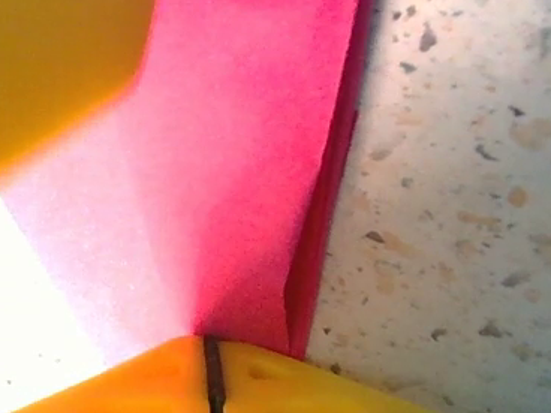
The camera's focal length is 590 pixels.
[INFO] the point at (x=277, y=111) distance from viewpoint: 7.0 centimetres.
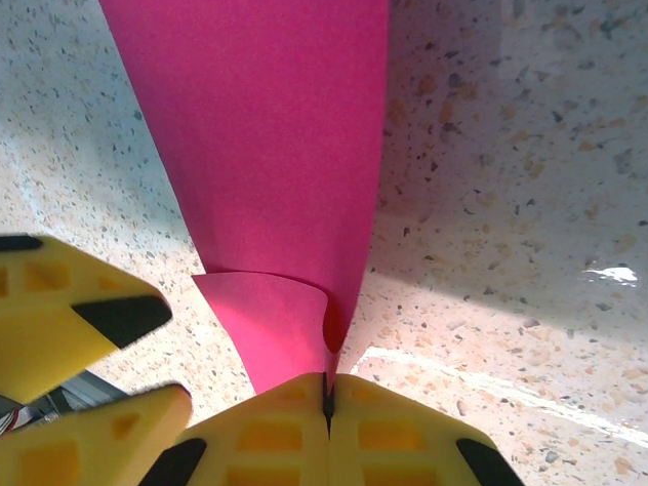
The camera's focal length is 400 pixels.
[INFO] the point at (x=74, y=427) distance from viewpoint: 8.3 centimetres.
